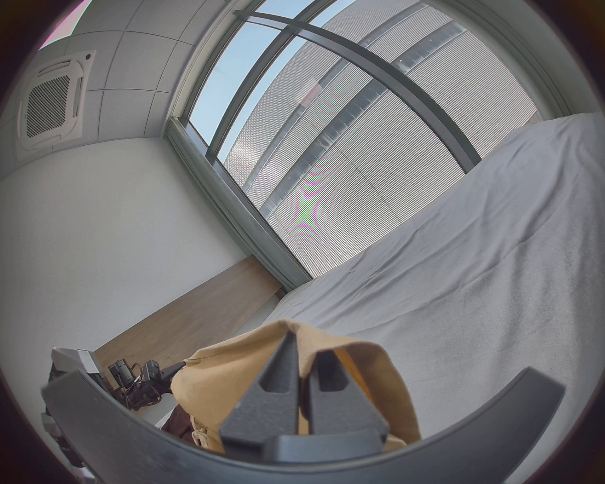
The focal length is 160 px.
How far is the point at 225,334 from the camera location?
0.898m

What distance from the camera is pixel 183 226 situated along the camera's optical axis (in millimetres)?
1195

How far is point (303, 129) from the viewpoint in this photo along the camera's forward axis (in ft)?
3.380

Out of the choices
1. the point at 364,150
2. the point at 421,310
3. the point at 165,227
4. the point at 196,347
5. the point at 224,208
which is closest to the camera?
the point at 421,310

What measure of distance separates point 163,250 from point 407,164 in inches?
68.90

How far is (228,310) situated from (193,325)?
0.257 metres

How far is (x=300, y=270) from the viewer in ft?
4.252

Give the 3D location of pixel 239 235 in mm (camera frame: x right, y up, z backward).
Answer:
(-548, 58, -1382)

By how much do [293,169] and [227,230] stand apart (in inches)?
33.16

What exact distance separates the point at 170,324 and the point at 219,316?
1.035 feet

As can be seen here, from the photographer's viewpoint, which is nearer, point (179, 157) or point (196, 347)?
point (196, 347)

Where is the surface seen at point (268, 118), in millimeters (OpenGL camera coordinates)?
(-268, 997, -1110)

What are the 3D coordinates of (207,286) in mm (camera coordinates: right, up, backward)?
(-659, -312, -1016)

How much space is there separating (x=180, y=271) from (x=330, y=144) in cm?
137.1

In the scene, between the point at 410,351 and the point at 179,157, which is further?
the point at 179,157

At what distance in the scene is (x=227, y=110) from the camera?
1184 mm

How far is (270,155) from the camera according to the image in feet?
3.994

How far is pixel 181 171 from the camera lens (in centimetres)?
147.3

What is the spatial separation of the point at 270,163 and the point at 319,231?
68.3cm

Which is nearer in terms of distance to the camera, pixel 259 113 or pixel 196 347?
pixel 196 347

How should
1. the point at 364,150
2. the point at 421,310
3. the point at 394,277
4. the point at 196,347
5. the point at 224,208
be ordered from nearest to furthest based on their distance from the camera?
the point at 421,310 < the point at 394,277 < the point at 196,347 < the point at 364,150 < the point at 224,208

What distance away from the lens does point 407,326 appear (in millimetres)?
246

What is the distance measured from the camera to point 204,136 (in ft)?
4.984
